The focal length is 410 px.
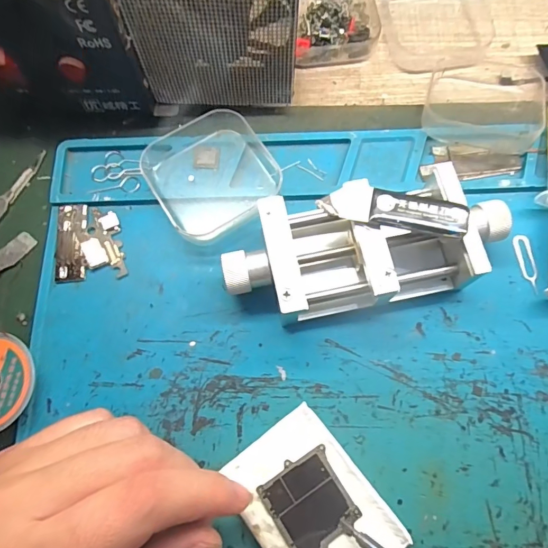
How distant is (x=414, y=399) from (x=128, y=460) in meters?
0.129

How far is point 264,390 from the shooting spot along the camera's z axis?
7.86 inches

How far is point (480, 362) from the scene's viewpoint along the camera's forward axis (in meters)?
0.200

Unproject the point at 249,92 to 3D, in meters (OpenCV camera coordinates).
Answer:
(-0.014, -0.103, 0.235)

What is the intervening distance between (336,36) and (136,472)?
25.7cm

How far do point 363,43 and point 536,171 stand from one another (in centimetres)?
13.1

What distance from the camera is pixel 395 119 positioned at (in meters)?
0.248

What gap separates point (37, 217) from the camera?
0.231m

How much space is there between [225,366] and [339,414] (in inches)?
2.36

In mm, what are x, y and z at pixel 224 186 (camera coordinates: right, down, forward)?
(-27, -48, 228)

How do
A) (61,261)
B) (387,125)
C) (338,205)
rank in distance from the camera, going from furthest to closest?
(387,125) → (61,261) → (338,205)

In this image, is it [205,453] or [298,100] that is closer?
[205,453]

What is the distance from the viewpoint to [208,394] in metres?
0.200

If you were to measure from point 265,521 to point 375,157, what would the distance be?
192 millimetres

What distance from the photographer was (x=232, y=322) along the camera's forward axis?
0.210 m

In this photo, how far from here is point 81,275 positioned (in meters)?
0.217

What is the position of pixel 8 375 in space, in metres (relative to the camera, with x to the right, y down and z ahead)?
(-0.123, 0.047, 0.193)

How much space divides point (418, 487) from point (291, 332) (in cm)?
9.1

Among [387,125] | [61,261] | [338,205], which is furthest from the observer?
[387,125]

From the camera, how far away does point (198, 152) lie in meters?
0.237

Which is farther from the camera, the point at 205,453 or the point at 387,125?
the point at 387,125

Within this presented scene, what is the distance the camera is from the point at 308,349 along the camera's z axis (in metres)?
0.205
